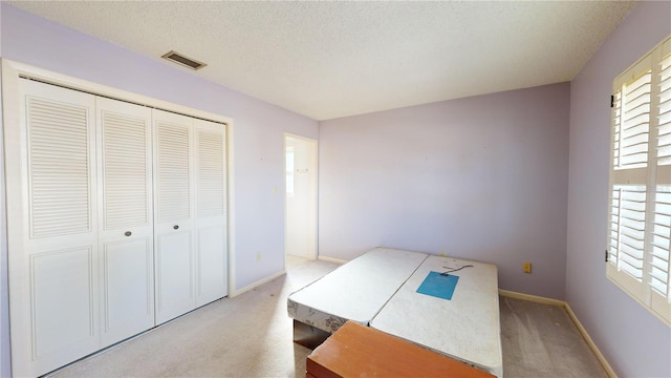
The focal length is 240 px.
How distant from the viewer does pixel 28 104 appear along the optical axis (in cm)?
157

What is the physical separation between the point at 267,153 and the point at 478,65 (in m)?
2.54

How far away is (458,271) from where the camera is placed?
266 cm

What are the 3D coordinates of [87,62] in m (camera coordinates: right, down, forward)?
(-1.83, -0.93, 1.79)

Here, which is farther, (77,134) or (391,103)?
(391,103)

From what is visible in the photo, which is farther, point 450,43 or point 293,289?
point 293,289

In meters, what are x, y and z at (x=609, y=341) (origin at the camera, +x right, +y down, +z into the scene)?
(1.93, 1.07, 1.71)

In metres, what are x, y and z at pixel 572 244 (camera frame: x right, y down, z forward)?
(2.40, 0.56, 2.45)

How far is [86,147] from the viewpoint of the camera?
181cm

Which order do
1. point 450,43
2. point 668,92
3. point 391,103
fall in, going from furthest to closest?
point 391,103, point 450,43, point 668,92

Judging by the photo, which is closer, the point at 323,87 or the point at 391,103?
the point at 323,87

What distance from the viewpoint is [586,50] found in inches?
78.1

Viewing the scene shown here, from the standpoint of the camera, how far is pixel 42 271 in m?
1.64

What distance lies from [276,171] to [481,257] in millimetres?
2885

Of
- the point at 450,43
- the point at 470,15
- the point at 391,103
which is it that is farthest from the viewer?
the point at 391,103

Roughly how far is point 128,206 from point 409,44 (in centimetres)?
265

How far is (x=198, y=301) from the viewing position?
8.42 ft

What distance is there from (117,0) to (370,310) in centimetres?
264

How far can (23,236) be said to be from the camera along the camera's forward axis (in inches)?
61.3

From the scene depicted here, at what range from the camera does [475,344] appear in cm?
150

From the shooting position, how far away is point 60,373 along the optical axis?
1.69 metres

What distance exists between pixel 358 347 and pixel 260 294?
2.01 metres

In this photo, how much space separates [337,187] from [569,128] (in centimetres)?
294
